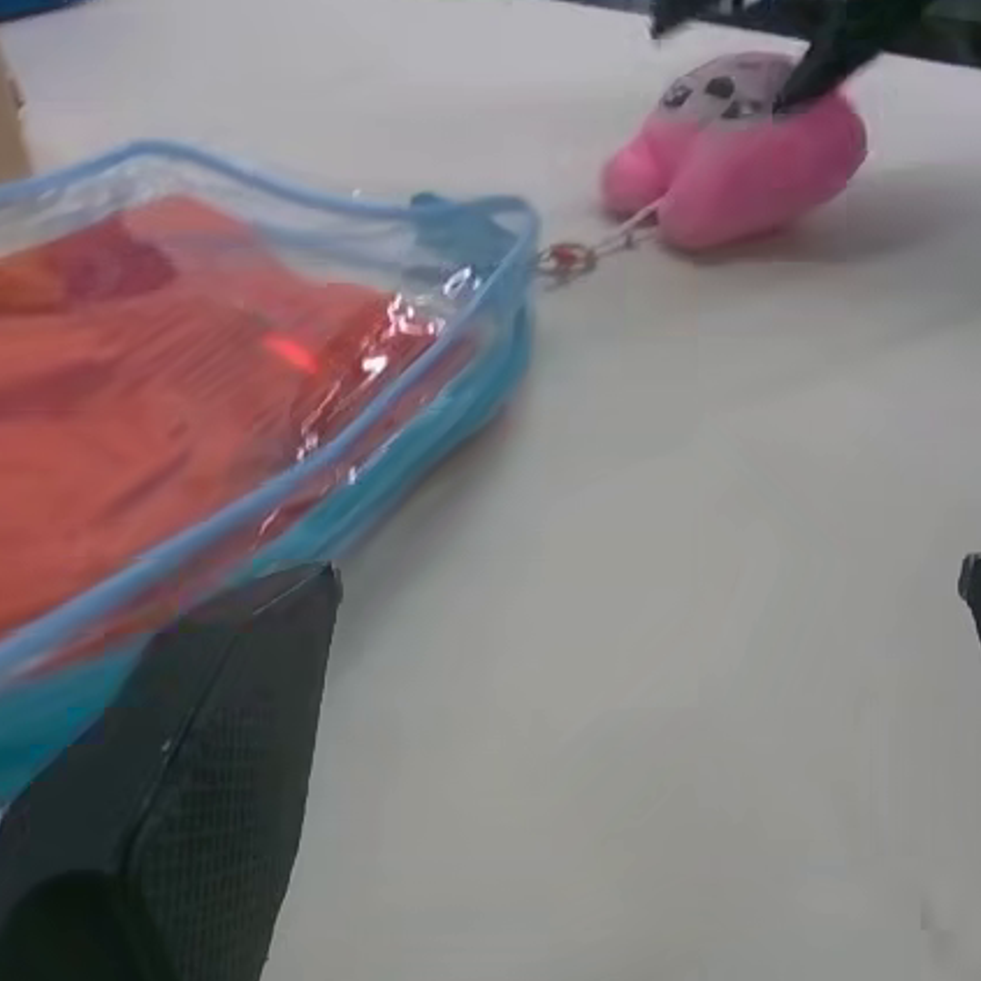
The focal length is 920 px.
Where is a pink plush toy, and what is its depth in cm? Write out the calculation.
Position in the image: (731, 172)
Edges: (661, 102), (800, 214)
Span in the image = sqrt((800 - 661)^2 + (214 - 102)^2) = 179 px
Actual span ≈ 7.1 cm
Distance from the camera = focal length * actual span / span in the image = 920 * 7.1 / 179 = 36.5 cm
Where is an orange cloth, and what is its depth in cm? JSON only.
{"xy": [26, 416], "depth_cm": 20.1}
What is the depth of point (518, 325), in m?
0.265
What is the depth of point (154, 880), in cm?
5.8
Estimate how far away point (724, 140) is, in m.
0.340
